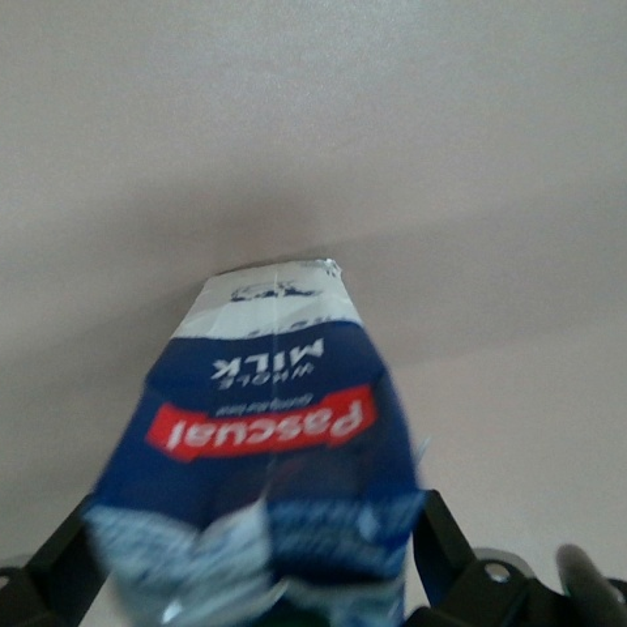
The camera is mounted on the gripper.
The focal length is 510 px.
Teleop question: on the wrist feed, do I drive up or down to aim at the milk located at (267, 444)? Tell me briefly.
Shift up, then it points at the milk located at (267, 444).
